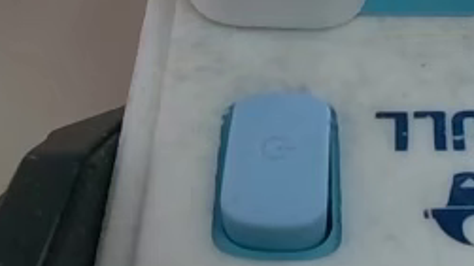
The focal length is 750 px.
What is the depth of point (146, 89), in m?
0.091
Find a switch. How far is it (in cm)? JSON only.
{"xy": [276, 170], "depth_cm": 7.9}
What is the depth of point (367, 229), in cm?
7.7
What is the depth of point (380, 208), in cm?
7.9
